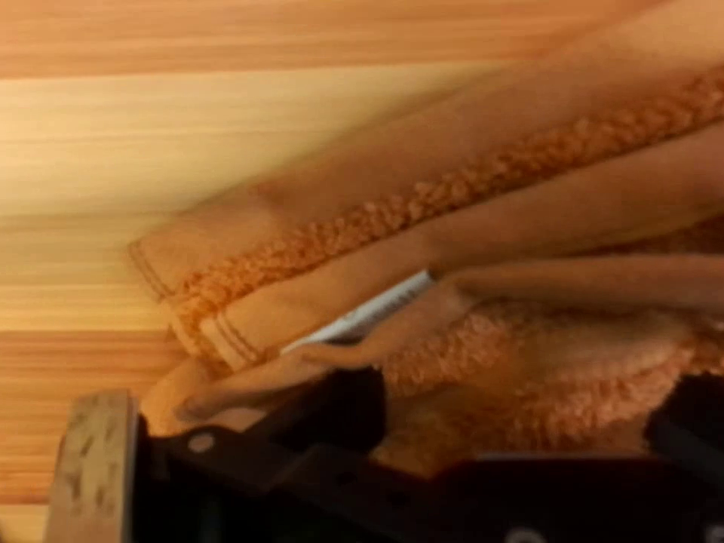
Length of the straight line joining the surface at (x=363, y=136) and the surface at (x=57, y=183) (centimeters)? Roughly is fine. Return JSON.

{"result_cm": 7}

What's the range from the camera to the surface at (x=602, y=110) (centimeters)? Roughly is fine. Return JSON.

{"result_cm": 11}

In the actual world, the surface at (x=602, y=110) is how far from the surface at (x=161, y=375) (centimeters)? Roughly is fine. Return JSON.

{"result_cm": 13}

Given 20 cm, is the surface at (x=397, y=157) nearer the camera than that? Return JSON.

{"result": true}

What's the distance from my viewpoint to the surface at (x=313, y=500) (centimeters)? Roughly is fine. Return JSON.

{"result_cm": 8}

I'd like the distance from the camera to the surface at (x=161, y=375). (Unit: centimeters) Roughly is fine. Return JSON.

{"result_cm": 15}

